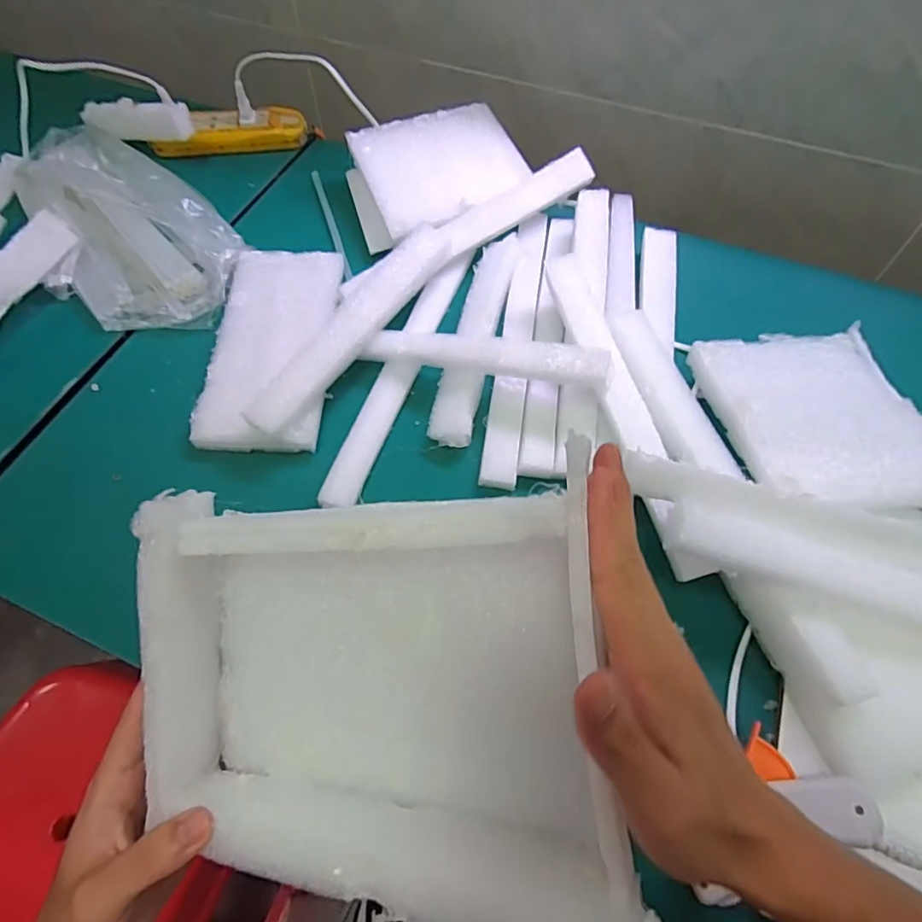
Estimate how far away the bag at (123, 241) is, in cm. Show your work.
Endpoints: (26, 159), (217, 316)
Actual size: about 25.4 cm
Size in the image = sqrt((217 - 26)^2 + (316 - 159)^2) = 247 px
Focal length: about 550 px
Depth = focal length * actual size / size in the image = 550 * 25.4 / 247 = 56.6 cm
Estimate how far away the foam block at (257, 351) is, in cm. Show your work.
Endpoints: (279, 251), (248, 452)
Actual size: about 18.4 cm
Size in the image = sqrt((279 - 248)^2 + (452 - 251)^2) = 203 px
Depth = focal length * actual size / size in the image = 550 * 18.4 / 203 = 49.9 cm
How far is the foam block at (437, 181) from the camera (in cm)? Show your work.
Endpoints: (371, 203), (511, 140)
Actual size: about 16.6 cm
Size in the image = sqrt((511 - 371)^2 + (203 - 140)^2) = 154 px
Depth = focal length * actual size / size in the image = 550 * 16.6 / 154 = 59.3 cm
